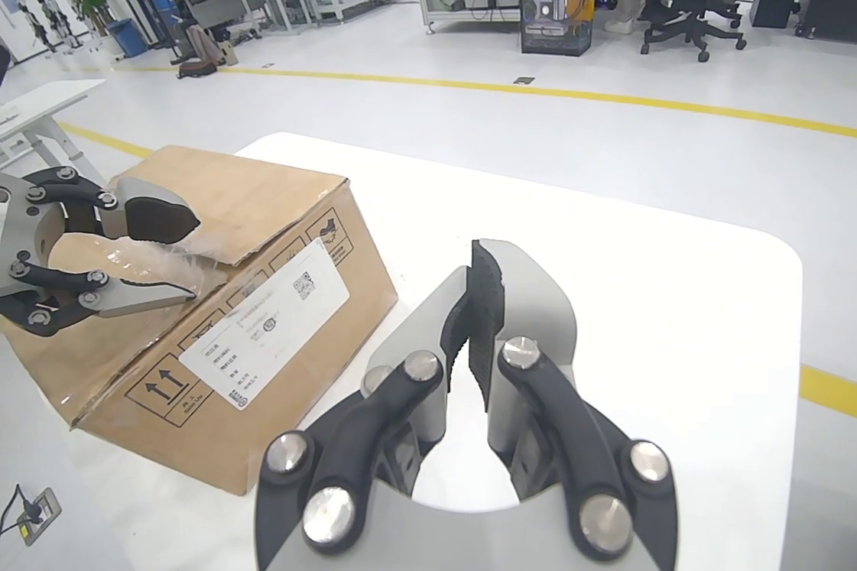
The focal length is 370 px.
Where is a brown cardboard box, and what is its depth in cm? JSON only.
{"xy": [117, 379], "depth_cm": 20.9}
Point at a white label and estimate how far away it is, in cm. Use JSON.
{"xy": [256, 340], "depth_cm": 28.2}
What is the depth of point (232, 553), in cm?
27.6
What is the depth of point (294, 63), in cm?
328.1
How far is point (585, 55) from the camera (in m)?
2.535
